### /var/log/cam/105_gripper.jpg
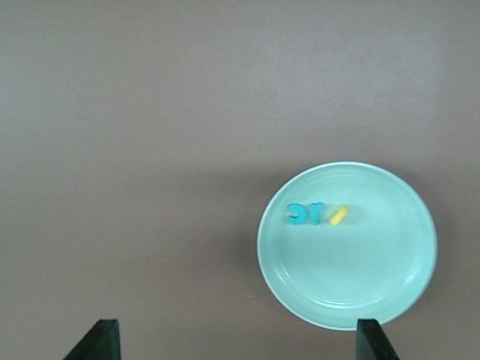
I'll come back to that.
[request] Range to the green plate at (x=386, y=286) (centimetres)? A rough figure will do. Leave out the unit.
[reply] 46
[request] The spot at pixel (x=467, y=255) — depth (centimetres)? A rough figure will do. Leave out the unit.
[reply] 45
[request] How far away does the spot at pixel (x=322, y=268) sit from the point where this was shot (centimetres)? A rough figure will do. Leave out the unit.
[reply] 47
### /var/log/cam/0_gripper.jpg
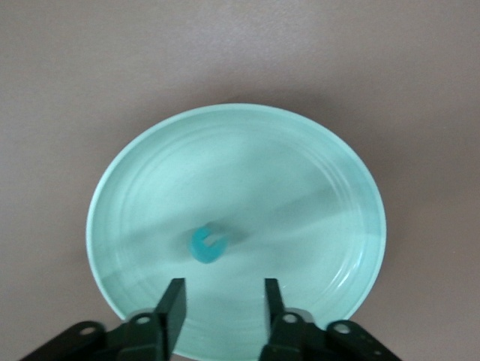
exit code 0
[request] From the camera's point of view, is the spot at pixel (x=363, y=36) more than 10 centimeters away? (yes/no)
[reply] yes
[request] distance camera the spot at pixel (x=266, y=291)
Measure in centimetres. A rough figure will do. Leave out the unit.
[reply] 14
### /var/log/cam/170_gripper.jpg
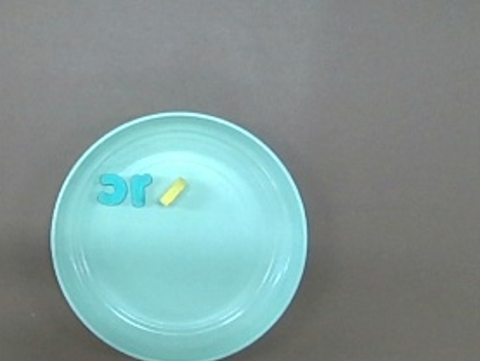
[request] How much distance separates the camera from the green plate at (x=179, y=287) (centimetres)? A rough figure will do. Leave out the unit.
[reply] 54
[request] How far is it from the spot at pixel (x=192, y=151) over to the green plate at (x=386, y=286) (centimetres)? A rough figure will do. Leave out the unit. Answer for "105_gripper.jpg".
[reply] 28
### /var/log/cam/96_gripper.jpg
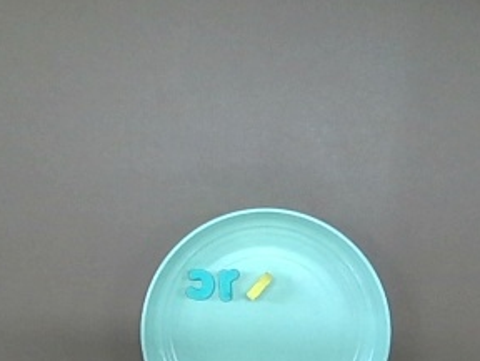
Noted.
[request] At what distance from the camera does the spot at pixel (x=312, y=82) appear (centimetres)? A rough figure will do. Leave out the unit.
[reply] 54
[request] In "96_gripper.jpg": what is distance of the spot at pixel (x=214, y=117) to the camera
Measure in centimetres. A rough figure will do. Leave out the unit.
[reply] 54
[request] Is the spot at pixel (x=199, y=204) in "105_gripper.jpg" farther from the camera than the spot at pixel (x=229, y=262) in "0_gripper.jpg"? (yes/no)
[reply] yes
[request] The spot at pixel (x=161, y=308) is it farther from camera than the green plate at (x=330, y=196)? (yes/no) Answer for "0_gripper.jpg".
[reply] no
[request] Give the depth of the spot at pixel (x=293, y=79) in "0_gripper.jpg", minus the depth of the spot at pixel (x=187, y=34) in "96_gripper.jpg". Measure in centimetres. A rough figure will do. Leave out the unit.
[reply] -36
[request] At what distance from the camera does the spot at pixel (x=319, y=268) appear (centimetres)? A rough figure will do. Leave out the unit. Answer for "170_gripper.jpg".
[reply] 56
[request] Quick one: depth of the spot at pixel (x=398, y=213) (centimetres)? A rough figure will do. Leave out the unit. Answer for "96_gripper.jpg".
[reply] 53
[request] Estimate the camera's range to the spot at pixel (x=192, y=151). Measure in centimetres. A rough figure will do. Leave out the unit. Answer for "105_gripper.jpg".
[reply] 49
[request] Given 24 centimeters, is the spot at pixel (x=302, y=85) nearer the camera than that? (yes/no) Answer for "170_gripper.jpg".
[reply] no
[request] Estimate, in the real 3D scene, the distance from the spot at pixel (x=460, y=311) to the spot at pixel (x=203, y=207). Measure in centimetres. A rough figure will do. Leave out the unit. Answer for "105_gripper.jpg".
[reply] 33
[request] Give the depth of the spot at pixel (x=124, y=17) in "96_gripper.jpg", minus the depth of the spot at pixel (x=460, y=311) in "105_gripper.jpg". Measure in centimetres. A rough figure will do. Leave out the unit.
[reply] 9
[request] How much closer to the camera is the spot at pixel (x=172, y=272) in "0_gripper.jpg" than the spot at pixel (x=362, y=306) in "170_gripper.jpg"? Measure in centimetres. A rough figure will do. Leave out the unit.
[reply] 35
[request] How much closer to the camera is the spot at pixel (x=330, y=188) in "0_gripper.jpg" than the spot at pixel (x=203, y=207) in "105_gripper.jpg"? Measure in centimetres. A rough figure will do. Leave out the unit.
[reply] 30
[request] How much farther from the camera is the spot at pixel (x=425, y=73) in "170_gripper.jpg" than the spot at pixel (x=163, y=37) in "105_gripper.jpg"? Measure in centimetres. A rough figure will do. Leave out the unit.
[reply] 9
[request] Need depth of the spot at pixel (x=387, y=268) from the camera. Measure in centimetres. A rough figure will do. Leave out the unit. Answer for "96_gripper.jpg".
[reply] 53
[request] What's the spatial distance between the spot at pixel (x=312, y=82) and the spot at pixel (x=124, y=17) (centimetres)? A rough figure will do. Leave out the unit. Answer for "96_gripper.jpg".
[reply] 16
